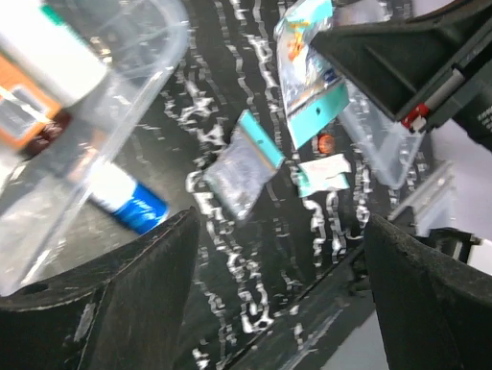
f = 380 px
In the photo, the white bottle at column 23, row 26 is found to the left of the gripper.
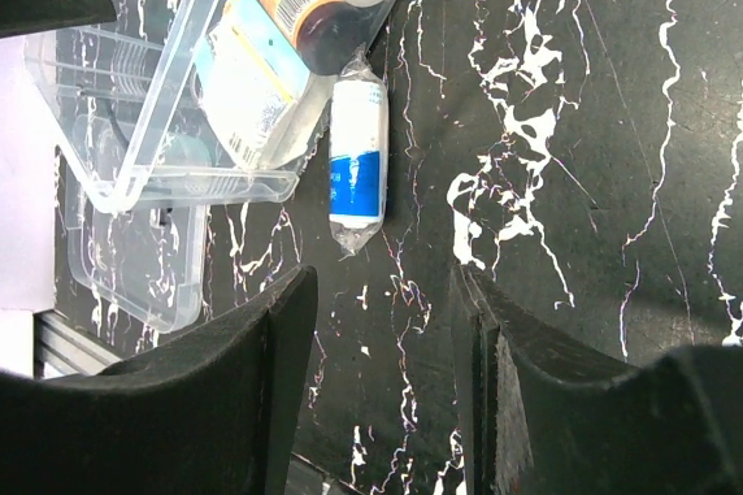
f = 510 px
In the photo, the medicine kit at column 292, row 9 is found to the left of the gripper.
